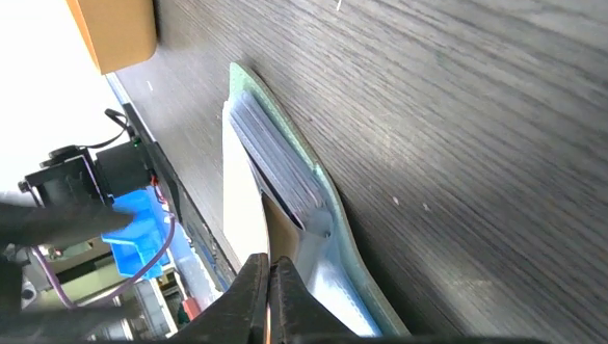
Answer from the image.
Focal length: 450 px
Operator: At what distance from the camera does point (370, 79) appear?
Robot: 4.4 in
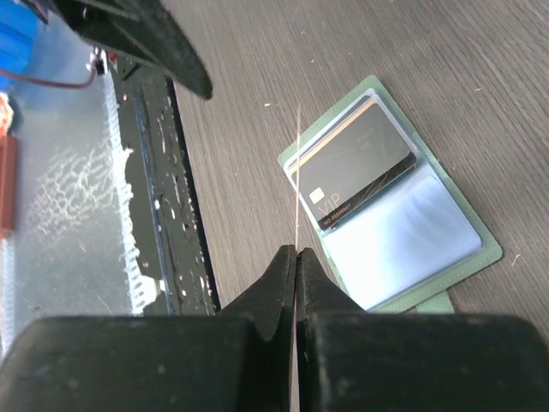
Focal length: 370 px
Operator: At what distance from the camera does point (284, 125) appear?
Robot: 13.1 in
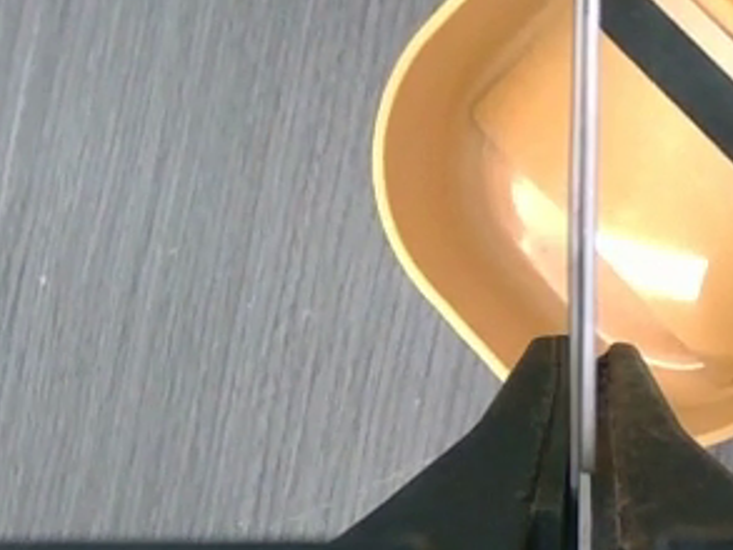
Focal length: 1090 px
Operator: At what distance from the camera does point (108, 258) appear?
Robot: 11.8 in
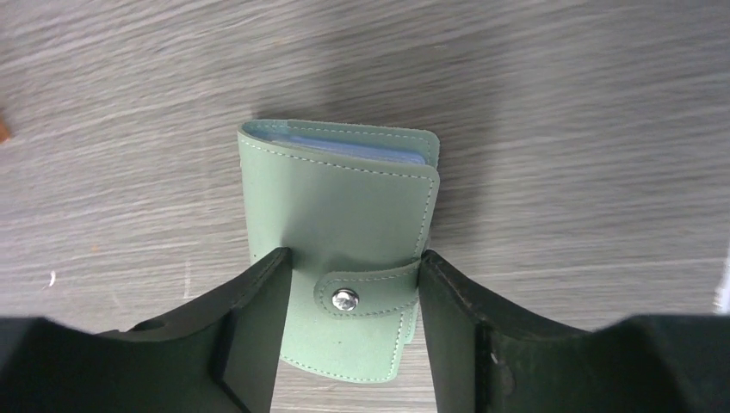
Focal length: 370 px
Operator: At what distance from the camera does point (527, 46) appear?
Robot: 4.6 in
